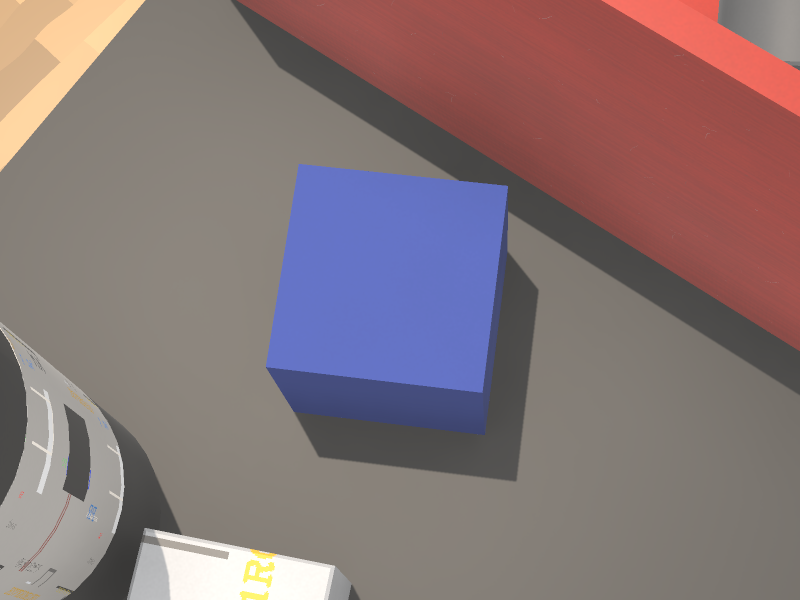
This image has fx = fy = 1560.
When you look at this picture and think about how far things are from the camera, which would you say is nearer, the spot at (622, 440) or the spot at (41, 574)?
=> Should be the spot at (41, 574).
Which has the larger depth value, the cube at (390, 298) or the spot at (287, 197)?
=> Looks like the spot at (287, 197).
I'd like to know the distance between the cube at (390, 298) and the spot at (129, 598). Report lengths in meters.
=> Best guess: 0.089 m.
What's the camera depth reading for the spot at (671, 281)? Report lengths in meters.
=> The camera is 0.401 m from the spot at (671, 281).
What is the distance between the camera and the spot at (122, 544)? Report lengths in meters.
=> Depth: 0.362 m.
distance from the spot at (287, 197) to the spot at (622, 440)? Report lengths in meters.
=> ~0.109 m
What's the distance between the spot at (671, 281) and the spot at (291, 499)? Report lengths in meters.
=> Close to 0.112 m.
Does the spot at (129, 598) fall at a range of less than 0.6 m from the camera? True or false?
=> True
